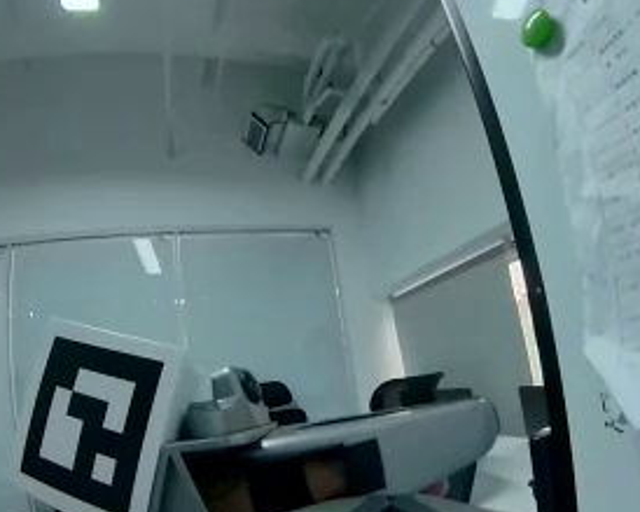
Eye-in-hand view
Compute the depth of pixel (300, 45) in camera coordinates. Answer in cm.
About 265.7 cm
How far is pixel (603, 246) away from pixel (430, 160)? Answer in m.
About 2.072 m
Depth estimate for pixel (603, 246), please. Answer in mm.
About 159 mm
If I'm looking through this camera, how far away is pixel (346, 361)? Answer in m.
About 2.559 m
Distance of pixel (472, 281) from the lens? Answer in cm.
About 189.3 cm
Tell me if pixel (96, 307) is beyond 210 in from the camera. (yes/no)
No
